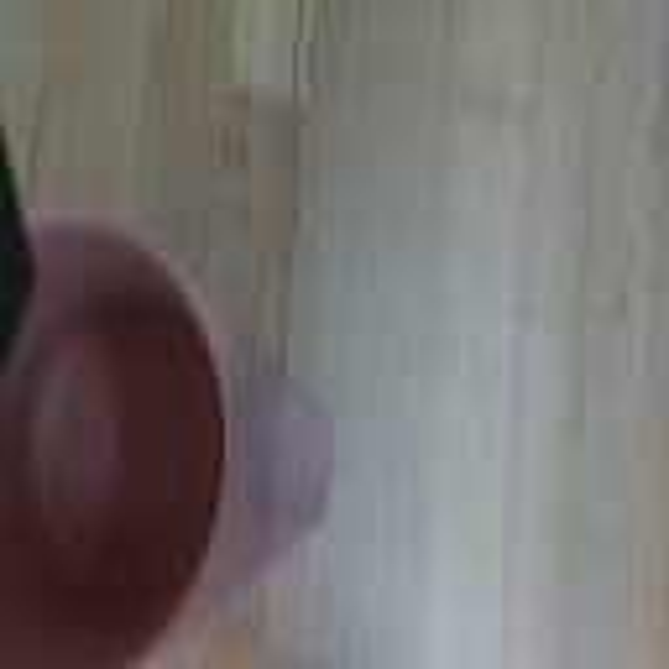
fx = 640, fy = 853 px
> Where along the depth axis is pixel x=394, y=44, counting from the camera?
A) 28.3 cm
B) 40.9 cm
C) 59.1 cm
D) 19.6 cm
A
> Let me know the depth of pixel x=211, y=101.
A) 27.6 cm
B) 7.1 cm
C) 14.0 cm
A
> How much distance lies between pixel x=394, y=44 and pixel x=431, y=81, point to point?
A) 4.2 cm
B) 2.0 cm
B
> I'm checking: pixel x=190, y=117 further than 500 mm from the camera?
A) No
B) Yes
A
